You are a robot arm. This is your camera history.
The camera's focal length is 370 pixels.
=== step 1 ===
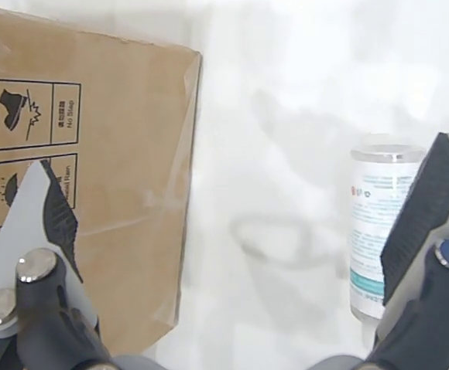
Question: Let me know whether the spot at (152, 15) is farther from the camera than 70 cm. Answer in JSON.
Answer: {"answer": false}

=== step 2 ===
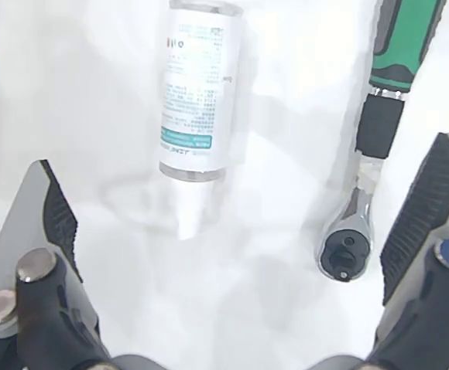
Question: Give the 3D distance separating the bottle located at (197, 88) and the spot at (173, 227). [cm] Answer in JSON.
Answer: {"answer_cm": 11.1}

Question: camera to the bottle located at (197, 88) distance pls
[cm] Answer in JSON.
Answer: {"answer_cm": 19.1}

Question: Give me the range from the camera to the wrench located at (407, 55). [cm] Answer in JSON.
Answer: {"answer_cm": 17.4}

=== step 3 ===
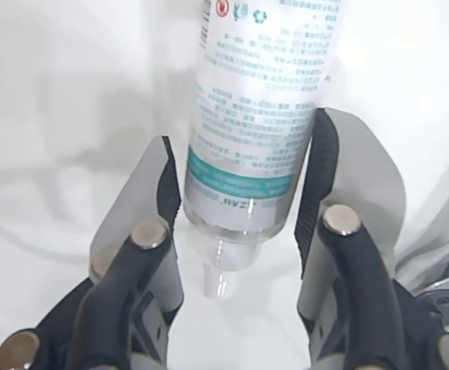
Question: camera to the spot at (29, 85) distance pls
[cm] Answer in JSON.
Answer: {"answer_cm": 14.7}

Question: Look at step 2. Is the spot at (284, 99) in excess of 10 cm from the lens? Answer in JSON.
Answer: {"answer": true}

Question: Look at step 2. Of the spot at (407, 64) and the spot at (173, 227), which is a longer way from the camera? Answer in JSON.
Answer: {"answer": "spot at (173, 227)"}

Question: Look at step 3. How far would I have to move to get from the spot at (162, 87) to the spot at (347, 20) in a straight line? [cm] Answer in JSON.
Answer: {"answer_cm": 7.2}

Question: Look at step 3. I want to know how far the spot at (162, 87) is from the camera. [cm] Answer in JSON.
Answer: {"answer_cm": 14.2}

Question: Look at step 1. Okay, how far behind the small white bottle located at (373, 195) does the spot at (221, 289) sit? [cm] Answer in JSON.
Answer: {"answer_cm": 12.7}

